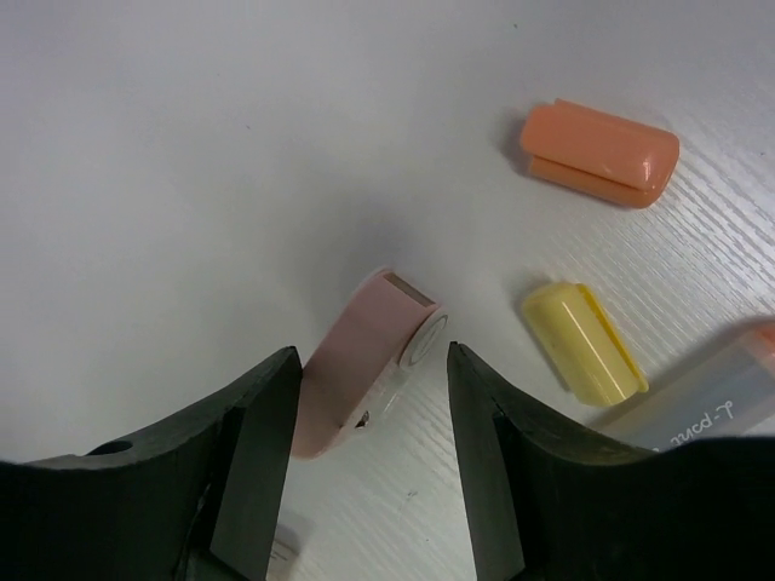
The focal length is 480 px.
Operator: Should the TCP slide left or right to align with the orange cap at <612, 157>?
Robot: Right.
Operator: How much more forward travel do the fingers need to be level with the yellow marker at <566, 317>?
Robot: About 0.7 centimetres.
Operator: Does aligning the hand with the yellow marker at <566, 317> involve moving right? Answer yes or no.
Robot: Yes.
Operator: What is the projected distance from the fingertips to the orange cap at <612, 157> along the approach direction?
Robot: About 3.8 centimetres.
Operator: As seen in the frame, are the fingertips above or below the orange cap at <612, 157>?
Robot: Below.
